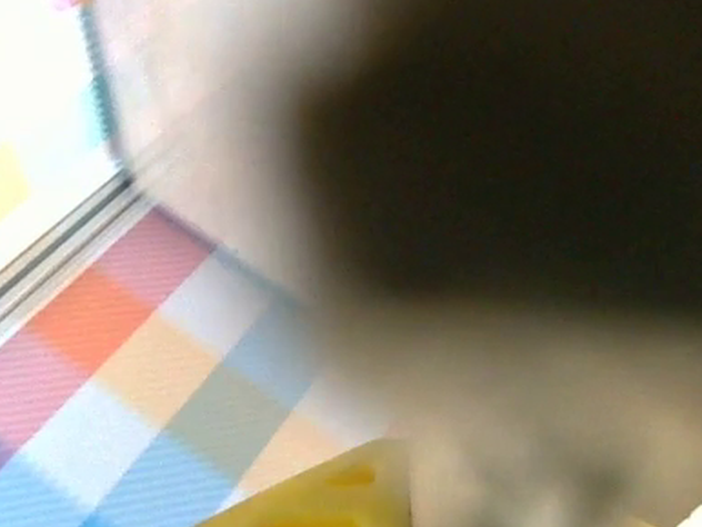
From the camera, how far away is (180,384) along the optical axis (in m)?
0.713

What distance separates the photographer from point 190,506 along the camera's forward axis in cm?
66.1

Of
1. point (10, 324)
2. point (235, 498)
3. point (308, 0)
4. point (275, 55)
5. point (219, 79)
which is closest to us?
point (308, 0)

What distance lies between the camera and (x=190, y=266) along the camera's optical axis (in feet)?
2.541

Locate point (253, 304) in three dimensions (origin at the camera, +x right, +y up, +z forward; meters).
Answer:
(-0.100, -0.041, 0.762)

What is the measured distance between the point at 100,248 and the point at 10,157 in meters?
0.164

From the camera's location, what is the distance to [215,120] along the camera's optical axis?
0.560m

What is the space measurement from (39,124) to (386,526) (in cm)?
63.8

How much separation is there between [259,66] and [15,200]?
12.39 inches

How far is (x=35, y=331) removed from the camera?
720 millimetres

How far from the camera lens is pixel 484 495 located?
0.076 metres

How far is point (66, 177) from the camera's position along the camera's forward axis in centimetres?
70.8

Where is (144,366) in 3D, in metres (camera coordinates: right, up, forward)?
(-0.199, -0.098, 0.718)

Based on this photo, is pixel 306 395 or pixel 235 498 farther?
pixel 306 395

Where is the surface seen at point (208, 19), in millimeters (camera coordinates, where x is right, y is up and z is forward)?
(-95, 163, 472)

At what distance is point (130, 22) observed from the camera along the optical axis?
1.741ft

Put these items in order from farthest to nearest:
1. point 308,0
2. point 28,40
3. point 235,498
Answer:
point 235,498 → point 28,40 → point 308,0

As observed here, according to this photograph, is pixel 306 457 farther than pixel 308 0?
Yes

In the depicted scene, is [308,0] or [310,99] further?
[310,99]

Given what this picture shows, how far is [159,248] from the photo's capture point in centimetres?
77.9

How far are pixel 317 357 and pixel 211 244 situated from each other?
170 millimetres

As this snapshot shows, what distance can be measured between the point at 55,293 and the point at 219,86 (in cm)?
33.6
